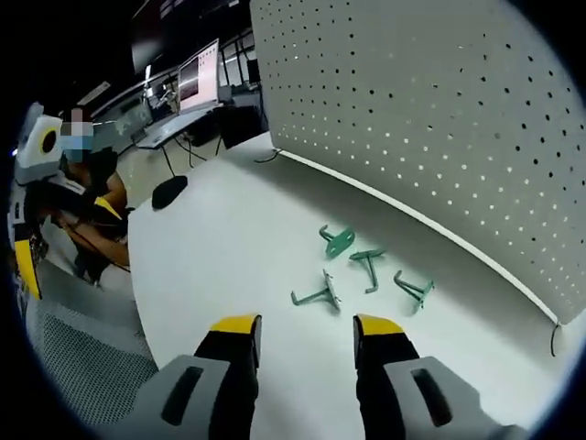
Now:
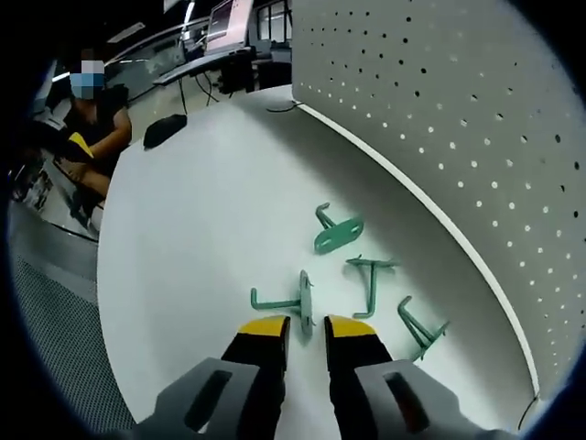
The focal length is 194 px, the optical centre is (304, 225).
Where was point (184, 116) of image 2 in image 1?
[184, 177]
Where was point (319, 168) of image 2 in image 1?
[311, 201]
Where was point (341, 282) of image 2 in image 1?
[349, 272]
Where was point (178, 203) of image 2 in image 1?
[209, 249]
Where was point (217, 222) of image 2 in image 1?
[248, 255]
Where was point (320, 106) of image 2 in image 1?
[301, 151]
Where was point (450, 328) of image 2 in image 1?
[440, 284]
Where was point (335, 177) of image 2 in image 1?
[325, 205]
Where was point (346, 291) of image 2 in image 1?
[354, 277]
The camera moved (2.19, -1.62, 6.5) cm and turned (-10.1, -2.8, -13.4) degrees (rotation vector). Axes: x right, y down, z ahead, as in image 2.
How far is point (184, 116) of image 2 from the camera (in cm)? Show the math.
Same point in image 1: (184, 177)
Lens distortion: too large to triangulate
Estimated depth ≈ 28.5 cm
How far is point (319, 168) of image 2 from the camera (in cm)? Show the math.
Same point in image 1: (311, 201)
Lens distortion: small
Corrected for the turn = (311, 201) rotated by (10.1, 2.8, 13.4) degrees = (331, 169)
Parallax in x = 331 - 319 = 12 px
Pixels from centre = 331 - 304 = 27 px
Depth = (focal length · move right - pixels from centre · move ahead) / parallax = (194 · 2.19 - 27 · 6.5) / 12 = (424.86 - 175.5) / 12 = 249.36 / 12 = 20.8 cm
